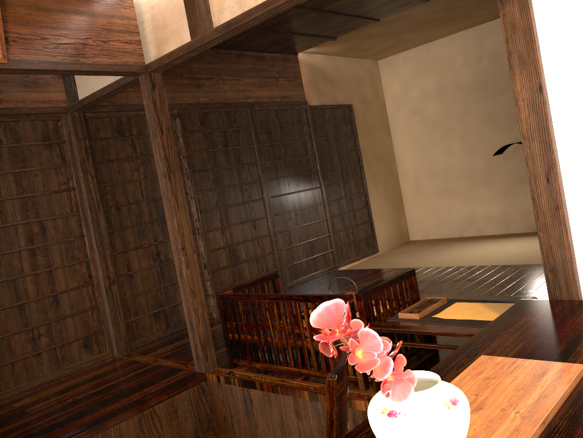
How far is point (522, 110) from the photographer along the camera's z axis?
6.38 ft

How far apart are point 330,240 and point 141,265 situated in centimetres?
253

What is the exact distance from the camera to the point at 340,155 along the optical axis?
22.5 ft

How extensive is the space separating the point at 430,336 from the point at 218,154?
2.98m

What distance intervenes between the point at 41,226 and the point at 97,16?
170 centimetres

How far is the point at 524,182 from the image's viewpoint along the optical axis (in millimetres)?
6638

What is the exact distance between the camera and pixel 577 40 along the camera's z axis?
5.96ft

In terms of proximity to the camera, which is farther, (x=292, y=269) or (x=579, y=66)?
(x=292, y=269)

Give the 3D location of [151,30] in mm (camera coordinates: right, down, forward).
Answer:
(-925, -1241, 3523)

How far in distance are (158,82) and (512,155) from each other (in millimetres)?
4796

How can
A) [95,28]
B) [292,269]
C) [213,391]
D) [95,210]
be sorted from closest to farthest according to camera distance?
[95,28]
[213,391]
[95,210]
[292,269]

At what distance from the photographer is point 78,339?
423 centimetres

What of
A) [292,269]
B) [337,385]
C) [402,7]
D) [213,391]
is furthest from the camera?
[292,269]

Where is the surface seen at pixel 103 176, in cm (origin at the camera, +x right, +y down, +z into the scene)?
(-157, -35, 451)

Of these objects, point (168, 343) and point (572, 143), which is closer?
point (572, 143)

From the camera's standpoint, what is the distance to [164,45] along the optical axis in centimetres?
345

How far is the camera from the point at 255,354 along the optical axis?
11.2 feet

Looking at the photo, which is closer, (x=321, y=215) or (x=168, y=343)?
(x=168, y=343)

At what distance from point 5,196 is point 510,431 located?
3843 mm

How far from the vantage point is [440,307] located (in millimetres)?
2869

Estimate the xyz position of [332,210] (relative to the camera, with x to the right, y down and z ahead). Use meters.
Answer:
(0.51, -0.10, 6.64)

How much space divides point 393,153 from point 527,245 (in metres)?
2.45

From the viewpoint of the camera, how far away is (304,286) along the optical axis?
5876 mm
